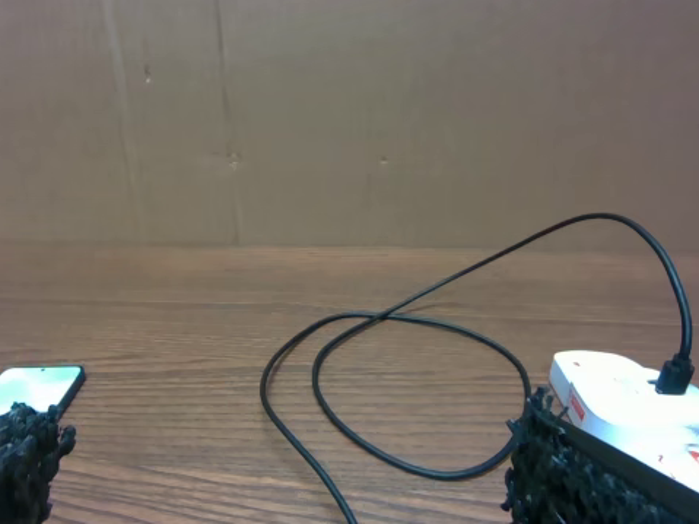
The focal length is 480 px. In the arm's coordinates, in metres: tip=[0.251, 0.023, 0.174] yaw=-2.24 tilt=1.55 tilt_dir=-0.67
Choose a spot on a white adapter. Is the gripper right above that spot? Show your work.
White adapter: pixel (655, 426)
Going straight down, the gripper lands: below the image
Offset right in the image ≈ 0.200 m
Offset up in the image ≈ 0.129 m
Image right, in the arm's axes = (cos(yaw), sin(yaw)) = (cos(-2.24), sin(-2.24)) = (-0.620, -0.784)
Image up, in the arm's axes = (-sin(yaw), cos(yaw)) = (0.784, -0.620)
Move = offset right × image right + offset up × image up = 0.200 × (-0.620, -0.784) + 0.129 × (0.784, -0.620) = (-0.023, -0.237) m
New position = tip + move = (0.251, 0.023) + (-0.023, -0.237) = (0.228, -0.214) m
Distance to move = √((-0.023)² + (-0.237)²) = 0.238 m
Lined up (within 0.02 m)? 0.238 ≥ 0.02, so no
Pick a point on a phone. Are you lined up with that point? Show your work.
Phone: pixel (40, 387)
Going straight down, the gripper lands: below the image
Offset right in the image ≈ -0.220 m
Offset up in the image ≈ 0.236 m
Image right, in the arm's axes = (cos(yaw), sin(yaw)) = (cos(-2.24), sin(-2.24)) = (-0.620, -0.784)
Image up, in the arm's axes = (-sin(yaw), cos(yaw)) = (0.784, -0.620)
Move = offset right × image right + offset up × image up = -0.220 × (-0.620, -0.784) + 0.236 × (0.784, -0.620) = (0.321, 0.026) m
New position = tip + move = (0.251, 0.023) + (0.321, 0.026) = (0.572, 0.049) m
Distance to move = √(0.321² + 0.026²) = 0.322 m
Lined up (within 0.02 m)? 0.322 ≥ 0.02, so no
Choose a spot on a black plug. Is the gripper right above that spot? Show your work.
Black plug: pixel (676, 375)
Going straight down, the gripper lands: below the image
Offset right in the image ≈ 0.215 m
Offset up in the image ≈ 0.143 m
Image right, in the arm's axes = (cos(yaw), sin(yaw)) = (cos(-2.24), sin(-2.24)) = (-0.620, -0.784)
Image up, in the arm's axes = (-sin(yaw), cos(yaw)) = (0.784, -0.620)
Move = offset right × image right + offset up × image up = 0.215 × (-0.620, -0.784) + 0.143 × (0.784, -0.620) = (-0.021, -0.257) m
New position = tip + move = (0.251, 0.023) + (-0.021, -0.257) = (0.230, -0.234) m
Distance to move = √((-0.021)² + (-0.257)²) = 0.258 m
Lined up (within 0.02 m)? 0.258 ≥ 0.02, so no
